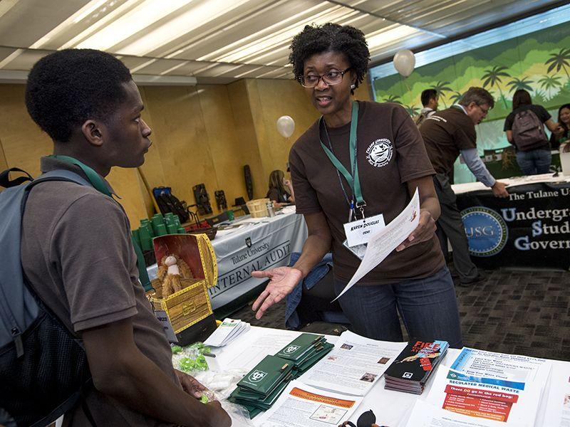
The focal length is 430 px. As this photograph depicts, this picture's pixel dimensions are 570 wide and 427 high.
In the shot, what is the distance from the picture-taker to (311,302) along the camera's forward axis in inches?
94.5

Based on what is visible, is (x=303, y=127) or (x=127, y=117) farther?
(x=303, y=127)

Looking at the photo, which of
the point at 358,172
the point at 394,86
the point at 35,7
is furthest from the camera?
the point at 394,86

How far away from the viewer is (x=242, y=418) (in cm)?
126

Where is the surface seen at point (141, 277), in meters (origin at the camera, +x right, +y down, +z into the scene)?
(-0.47, 0.21, 1.39)

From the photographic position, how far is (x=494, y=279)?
3.84 m

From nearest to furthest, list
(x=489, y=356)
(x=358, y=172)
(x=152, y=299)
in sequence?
(x=489, y=356)
(x=358, y=172)
(x=152, y=299)

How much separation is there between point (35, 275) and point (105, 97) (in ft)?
1.28

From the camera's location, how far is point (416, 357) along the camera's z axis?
1259 mm

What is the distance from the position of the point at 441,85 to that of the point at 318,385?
7.96 metres

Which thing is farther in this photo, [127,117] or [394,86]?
[394,86]

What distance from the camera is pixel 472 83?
7777 mm

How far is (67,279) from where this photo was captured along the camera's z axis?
28.2 inches

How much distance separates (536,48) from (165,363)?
27.0ft

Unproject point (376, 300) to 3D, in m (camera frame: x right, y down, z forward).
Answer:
(0.34, 0.32, 1.56)

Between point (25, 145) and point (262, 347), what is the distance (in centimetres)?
488

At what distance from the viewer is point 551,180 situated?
362 centimetres

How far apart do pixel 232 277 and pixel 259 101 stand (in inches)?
199

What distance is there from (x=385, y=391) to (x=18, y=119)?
5.66m

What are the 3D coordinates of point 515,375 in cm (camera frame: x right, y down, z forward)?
(61, 43, 112)

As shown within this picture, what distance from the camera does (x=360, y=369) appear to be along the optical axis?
1.33 m

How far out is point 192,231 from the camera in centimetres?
434

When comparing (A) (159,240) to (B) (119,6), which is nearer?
(A) (159,240)
